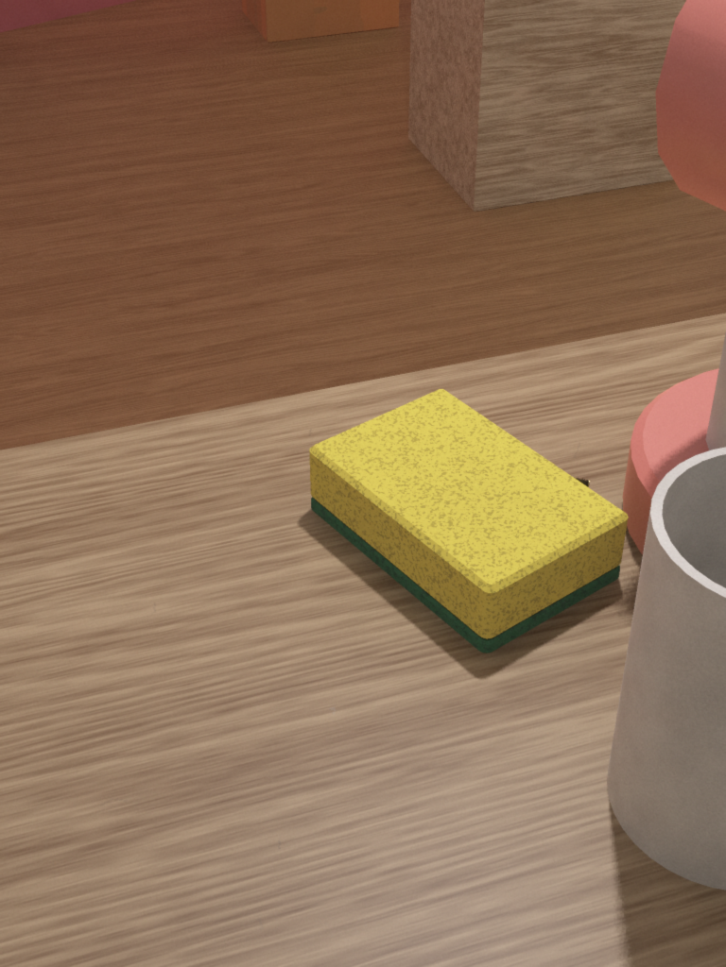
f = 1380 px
The estimated distance from the spot at x=683, y=491 to the sponge at x=467, y=517 is 11.4 cm.
Looking through the camera, the sponge at x=467, y=517 is about 48.5 cm away.
Of the spot at x=683, y=491 and the spot at x=245, y=127, the more remote from the camera is the spot at x=245, y=127.
The distance between the lens and the spot at x=201, y=117 is 282.1 cm.
Along the depth axis, the spot at x=515, y=421 lies beyond the spot at x=661, y=683 by 21.4 cm.
The spot at x=646, y=565 appears at a camera distance of 36.9 cm.
Measured in 3D, the distance from the spot at x=646, y=565 to the spot at x=245, y=127 is 254.1 cm.
